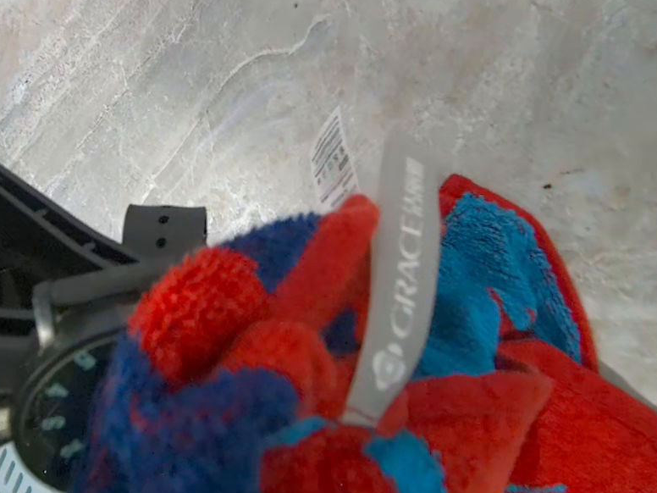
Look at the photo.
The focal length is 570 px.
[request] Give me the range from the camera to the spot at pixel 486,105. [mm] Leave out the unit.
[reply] 256
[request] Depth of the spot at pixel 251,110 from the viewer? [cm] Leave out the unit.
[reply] 30.2
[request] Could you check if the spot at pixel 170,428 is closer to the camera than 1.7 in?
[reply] No.
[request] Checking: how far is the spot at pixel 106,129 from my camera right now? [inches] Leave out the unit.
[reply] 13.6
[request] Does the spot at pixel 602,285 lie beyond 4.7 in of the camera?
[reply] Yes.
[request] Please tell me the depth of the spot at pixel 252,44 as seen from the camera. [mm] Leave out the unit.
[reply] 301
